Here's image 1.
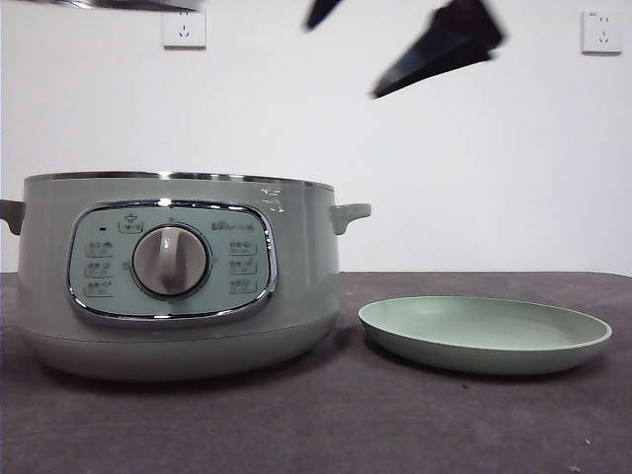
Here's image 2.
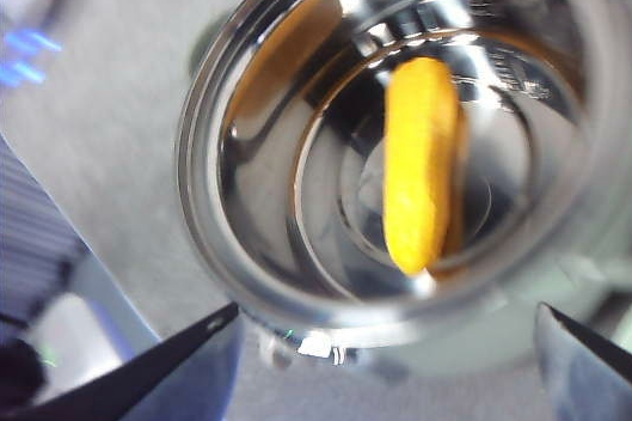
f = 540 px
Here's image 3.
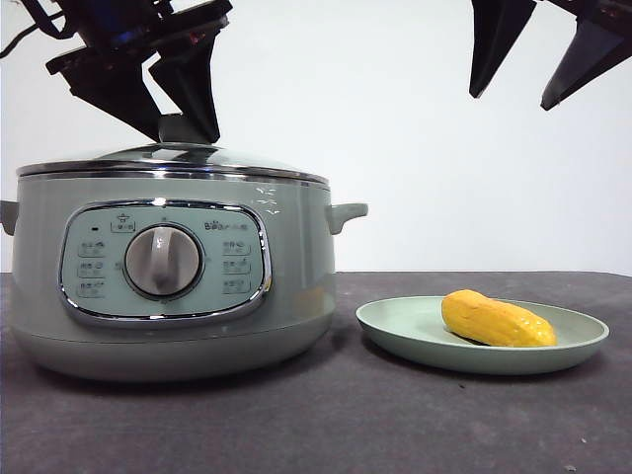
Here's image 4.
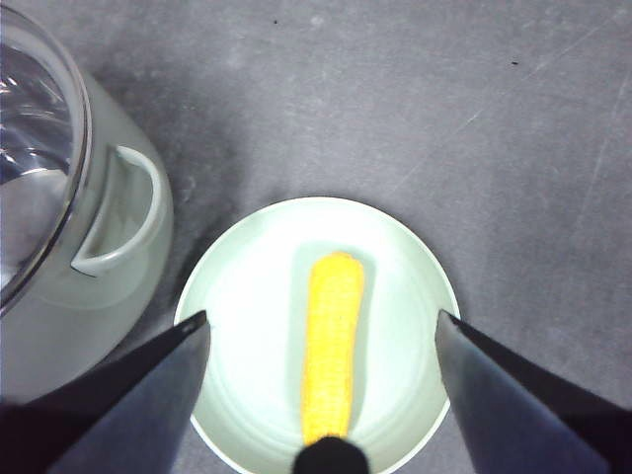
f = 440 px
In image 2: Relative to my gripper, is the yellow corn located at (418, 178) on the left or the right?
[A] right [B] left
A

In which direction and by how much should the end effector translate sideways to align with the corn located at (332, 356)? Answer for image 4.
right 0.6 cm

